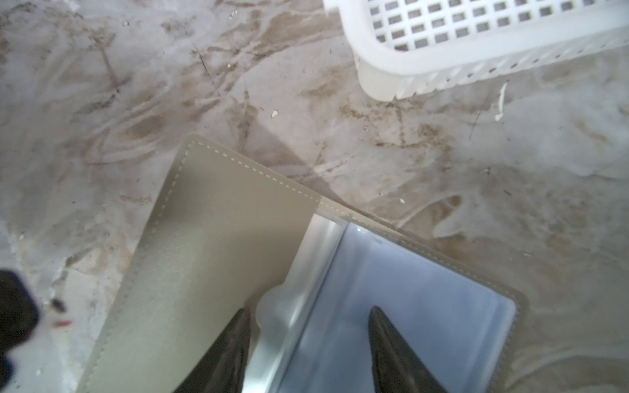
depth of the spot at pixel (293,112): 11 cm
depth of the spot at pixel (157,333): 11 cm
depth of the spot at pixel (149,41): 12 cm
depth of the spot at pixel (113,126): 12 cm
depth of the spot at pixel (373,262): 10 cm
depth of the spot at pixel (166,71): 12 cm
the spot at pixel (386,18) depth value: 11 cm
true distance the spot at pixel (373,262) to the spot at pixel (113,126): 15 cm
